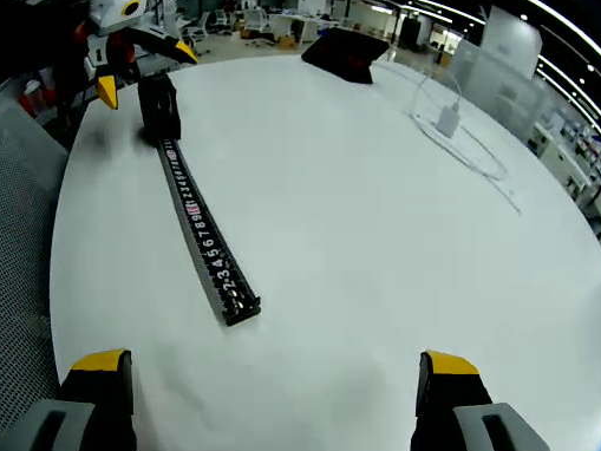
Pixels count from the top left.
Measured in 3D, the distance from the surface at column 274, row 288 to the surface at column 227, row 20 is 539.3 cm.
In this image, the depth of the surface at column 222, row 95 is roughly 34.5 cm.
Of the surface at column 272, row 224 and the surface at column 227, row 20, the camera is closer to the surface at column 272, row 224.
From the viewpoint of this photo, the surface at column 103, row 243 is 16.2 cm away.
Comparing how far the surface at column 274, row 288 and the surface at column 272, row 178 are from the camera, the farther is the surface at column 272, row 178.
